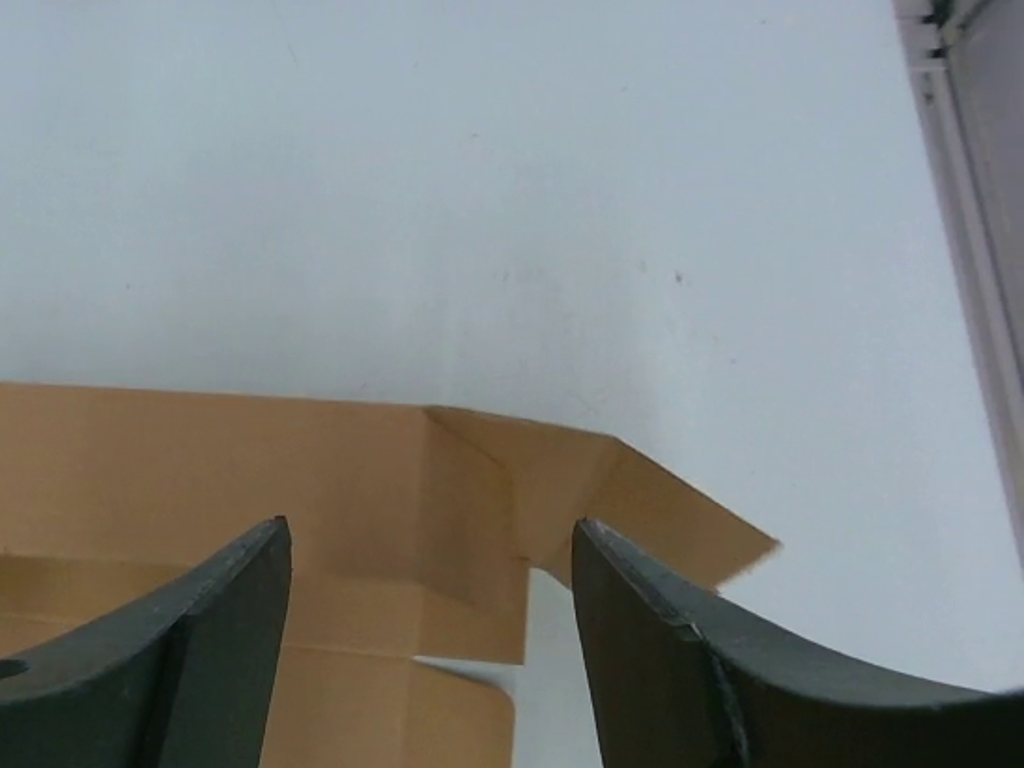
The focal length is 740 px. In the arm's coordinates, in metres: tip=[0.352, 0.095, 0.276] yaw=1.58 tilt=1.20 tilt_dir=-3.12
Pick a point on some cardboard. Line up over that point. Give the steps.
Cardboard: pixel (4, 505)
Where the gripper would land: (433, 582)
Offset right in the picture ≈ -0.144 m
Offset up in the picture ≈ 0.026 m
Picture right, in the arm's axes = (cos(yaw), sin(yaw)) = (cos(1.58), sin(1.58)) = (-0.009, 1.000)
Picture up, in the arm's axes = (-sin(yaw), cos(yaw)) = (-1.000, -0.009)
Move = offset right × picture right + offset up × picture up = -0.144 × (-0.009, 1.000) + 0.026 × (-1.000, -0.009) = (-0.025, -0.144) m
Target = tip + move = (0.352, 0.095) + (-0.025, -0.144) = (0.327, -0.049) m
Length of the move = √((-0.025)² + (-0.144)²) = 0.146 m
Already lined up (within 0.02 m)? 0.146 ≥ 0.02, so no
